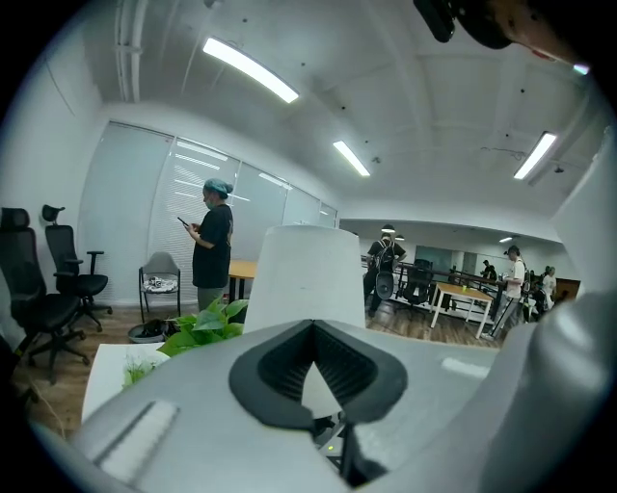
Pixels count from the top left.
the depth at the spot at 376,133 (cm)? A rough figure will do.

235 cm.

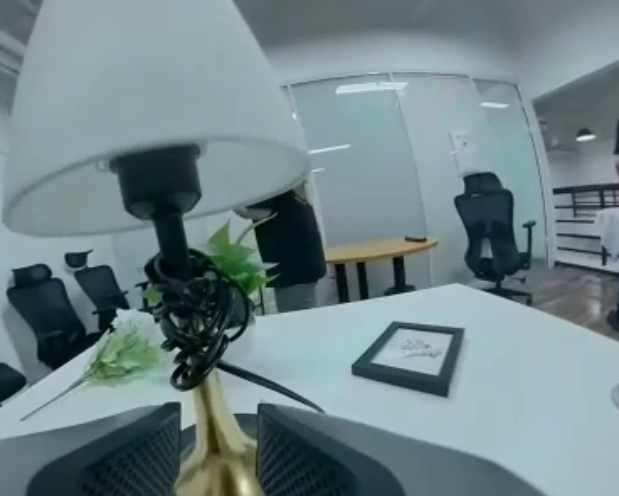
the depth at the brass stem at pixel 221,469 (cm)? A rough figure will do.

11 cm.

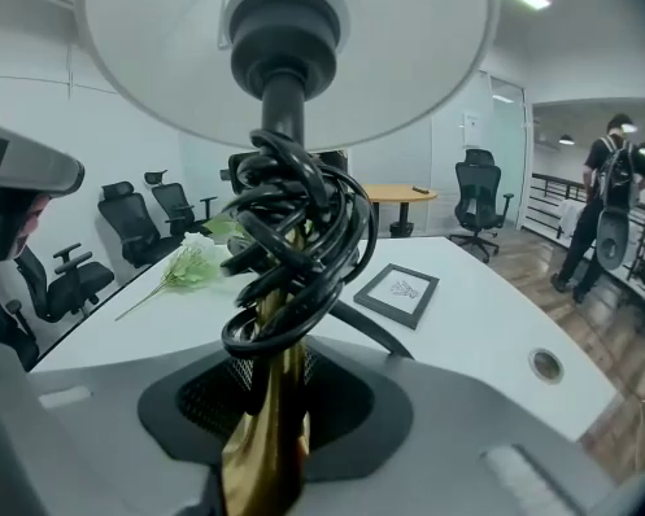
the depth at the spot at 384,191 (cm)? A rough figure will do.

166 cm.

